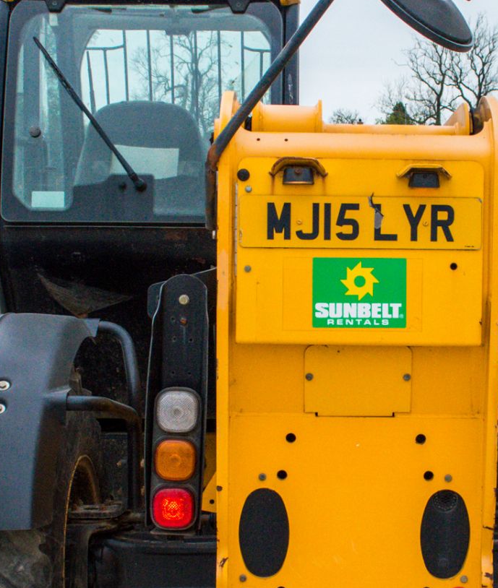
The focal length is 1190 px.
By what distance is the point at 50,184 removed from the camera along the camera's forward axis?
14.5 ft

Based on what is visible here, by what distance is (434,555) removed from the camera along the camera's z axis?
295 cm

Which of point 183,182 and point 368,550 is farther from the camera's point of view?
point 183,182

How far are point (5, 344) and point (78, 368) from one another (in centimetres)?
50

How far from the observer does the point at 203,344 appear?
10.5 ft

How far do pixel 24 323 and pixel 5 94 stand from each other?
4.29 ft

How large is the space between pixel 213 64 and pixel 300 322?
187cm

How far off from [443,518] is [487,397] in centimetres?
33

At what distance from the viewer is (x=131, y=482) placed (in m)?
3.46

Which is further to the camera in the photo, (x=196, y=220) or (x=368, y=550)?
(x=196, y=220)

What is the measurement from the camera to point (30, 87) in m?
4.45

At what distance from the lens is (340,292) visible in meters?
2.87

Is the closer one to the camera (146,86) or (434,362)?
(434,362)

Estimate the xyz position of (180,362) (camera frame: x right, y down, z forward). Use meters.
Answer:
(-0.18, 0.18, 3.20)

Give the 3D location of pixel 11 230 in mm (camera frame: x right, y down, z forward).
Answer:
(-860, -231, 4409)

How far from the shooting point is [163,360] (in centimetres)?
321

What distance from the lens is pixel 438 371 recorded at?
292 centimetres

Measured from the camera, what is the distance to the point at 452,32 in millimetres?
2549

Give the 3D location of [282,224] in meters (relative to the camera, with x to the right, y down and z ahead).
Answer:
(0.08, -0.17, 2.89)

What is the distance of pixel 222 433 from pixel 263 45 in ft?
6.45

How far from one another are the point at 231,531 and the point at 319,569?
0.79 ft
